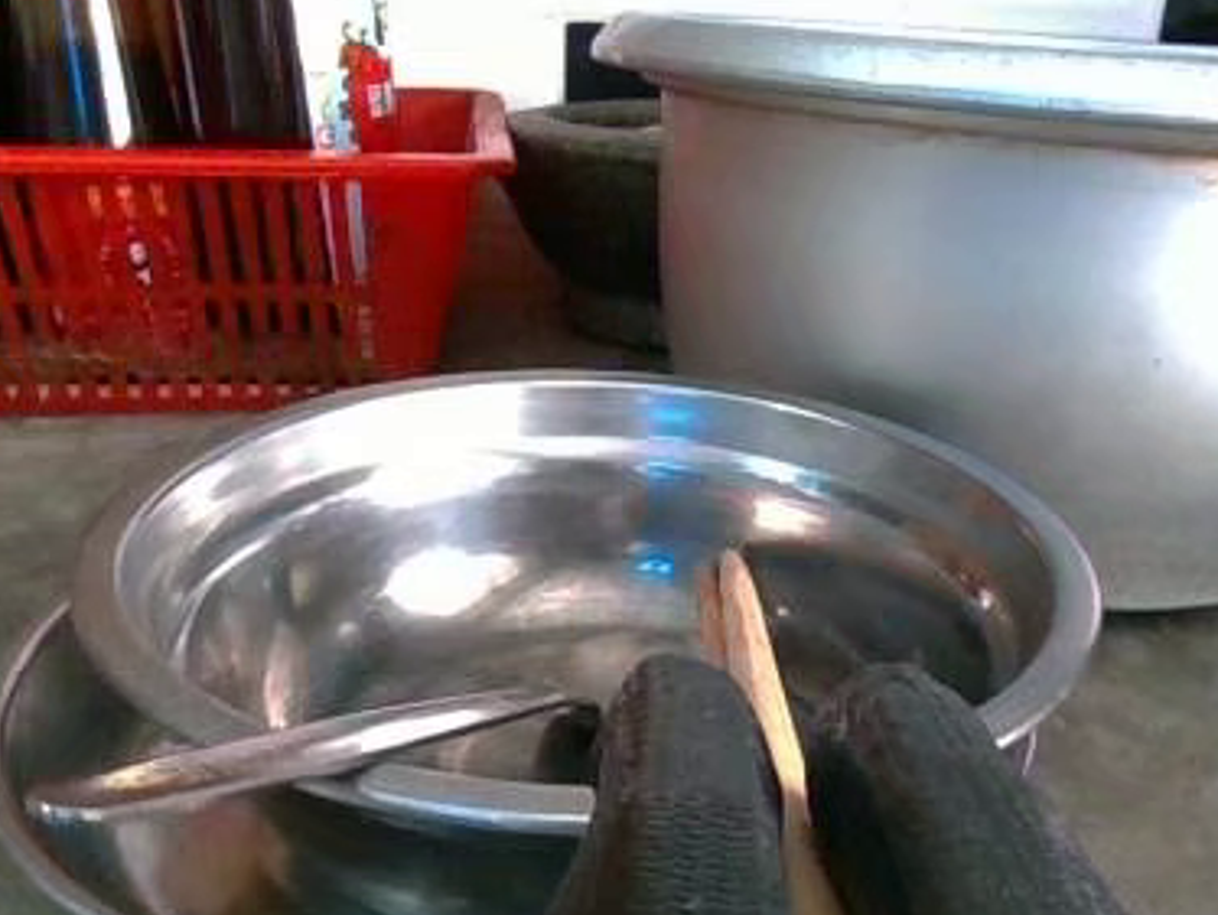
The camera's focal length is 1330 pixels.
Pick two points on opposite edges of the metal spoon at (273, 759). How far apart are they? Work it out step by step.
Physical size ≈ 7.1 cm
Opposite edges: (40, 814), (554, 694)
Apparent size = √((554 - 40)² + (814 - 694)²) = 528 px
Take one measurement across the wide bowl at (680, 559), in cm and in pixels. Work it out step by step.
Physical size ≈ 15.9 cm
Opposite edges: (79, 557), (1086, 561)
Apparent size = √((1086 - 79)² + (561 - 557)²) = 1007 px
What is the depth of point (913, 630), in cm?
24.7
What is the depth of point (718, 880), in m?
0.07
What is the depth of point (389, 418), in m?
0.26
